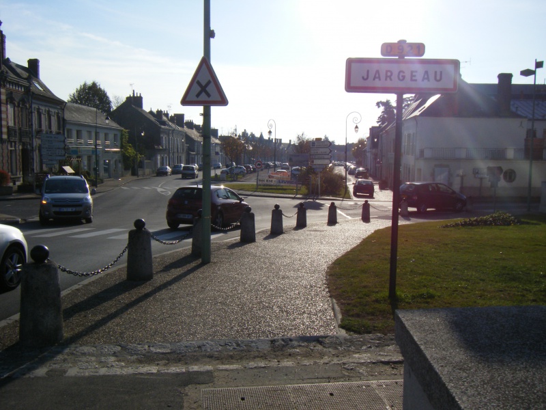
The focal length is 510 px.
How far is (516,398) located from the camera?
213 centimetres

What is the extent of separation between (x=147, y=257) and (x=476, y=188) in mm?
40002

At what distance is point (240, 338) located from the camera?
5590mm

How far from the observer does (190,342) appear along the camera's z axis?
547 centimetres

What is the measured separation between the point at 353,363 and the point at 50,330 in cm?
314

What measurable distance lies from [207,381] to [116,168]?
218 ft

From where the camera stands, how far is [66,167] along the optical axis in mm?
37594

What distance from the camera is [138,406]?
13.2 feet

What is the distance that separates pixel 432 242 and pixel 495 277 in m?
4.37

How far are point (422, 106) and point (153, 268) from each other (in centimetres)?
4474

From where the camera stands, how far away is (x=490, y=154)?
1746 inches

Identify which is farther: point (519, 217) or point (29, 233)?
point (519, 217)

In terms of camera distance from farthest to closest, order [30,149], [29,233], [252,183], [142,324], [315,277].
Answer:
[252,183] > [30,149] > [29,233] > [315,277] > [142,324]

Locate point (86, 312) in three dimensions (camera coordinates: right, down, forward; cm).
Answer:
(-236, 136, 644)

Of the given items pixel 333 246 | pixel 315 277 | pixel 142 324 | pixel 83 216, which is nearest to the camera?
pixel 142 324

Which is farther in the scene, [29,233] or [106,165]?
[106,165]

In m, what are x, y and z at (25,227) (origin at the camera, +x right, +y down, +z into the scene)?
(-8.94, 0.83, 18.41)

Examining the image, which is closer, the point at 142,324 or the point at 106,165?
the point at 142,324

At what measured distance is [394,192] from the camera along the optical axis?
6.73 metres

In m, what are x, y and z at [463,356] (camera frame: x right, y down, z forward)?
(0.94, 0.75, 2.51)

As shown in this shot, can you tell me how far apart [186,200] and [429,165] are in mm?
31646

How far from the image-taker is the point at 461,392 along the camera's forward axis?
219cm

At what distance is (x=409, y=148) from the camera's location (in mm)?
50406
